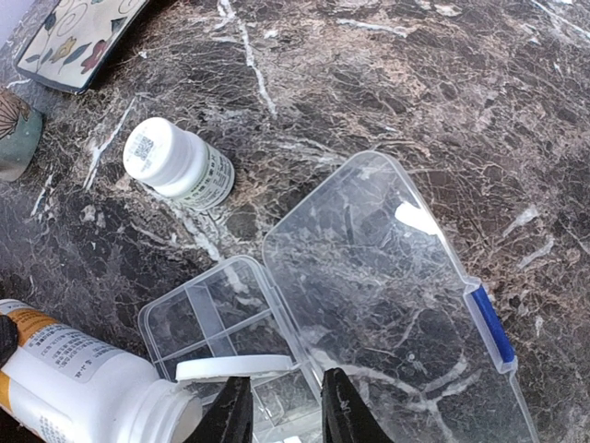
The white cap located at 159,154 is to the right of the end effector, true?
No.
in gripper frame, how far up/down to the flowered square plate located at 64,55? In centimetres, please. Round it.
Up: 13 centimetres.
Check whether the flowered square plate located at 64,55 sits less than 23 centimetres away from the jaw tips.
No.
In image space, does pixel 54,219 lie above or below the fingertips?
Above.
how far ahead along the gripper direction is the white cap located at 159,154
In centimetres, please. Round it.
4 centimetres.
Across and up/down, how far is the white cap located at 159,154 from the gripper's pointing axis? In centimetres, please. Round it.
Left: 5 centimetres; up: 6 centimetres.
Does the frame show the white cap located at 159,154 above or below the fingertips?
Above.
